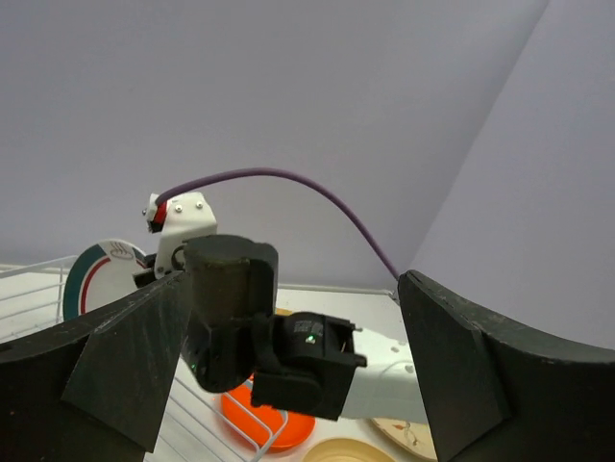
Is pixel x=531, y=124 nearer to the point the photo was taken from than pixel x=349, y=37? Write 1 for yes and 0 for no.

0

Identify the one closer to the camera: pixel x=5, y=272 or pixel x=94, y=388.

Pixel x=94, y=388.

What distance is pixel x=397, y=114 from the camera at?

0.863 m.

